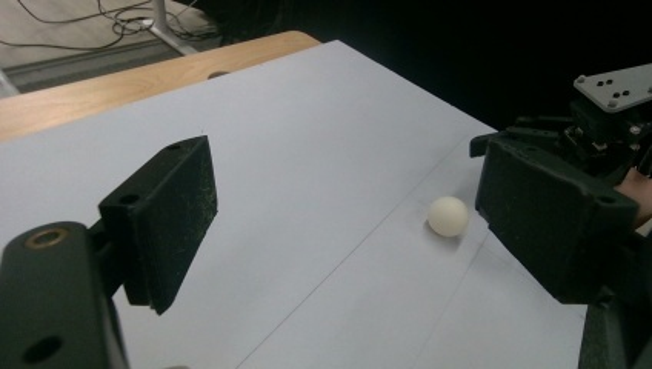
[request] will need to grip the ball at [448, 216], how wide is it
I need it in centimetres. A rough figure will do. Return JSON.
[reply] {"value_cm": 4}
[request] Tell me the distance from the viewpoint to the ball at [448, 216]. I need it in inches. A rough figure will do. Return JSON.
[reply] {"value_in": 13}
